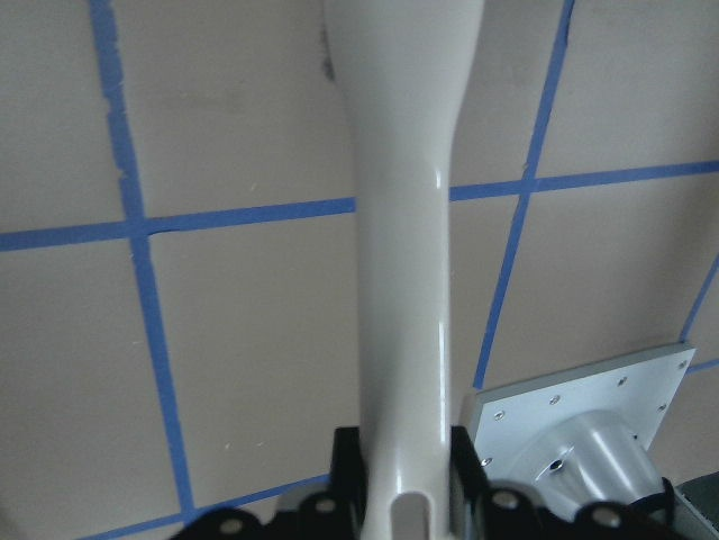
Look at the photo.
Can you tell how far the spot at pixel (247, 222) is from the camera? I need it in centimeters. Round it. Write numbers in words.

Twenty-nine centimetres

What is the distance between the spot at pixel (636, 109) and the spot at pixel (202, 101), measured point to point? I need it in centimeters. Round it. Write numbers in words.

Twenty-eight centimetres

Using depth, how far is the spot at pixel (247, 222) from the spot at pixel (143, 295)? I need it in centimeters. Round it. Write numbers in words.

Seven centimetres

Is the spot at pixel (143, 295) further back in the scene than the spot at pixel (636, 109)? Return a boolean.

False

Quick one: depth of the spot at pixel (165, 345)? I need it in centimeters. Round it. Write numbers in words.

Thirty-two centimetres

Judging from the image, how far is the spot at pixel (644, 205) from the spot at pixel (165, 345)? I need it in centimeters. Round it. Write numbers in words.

Thirty-six centimetres

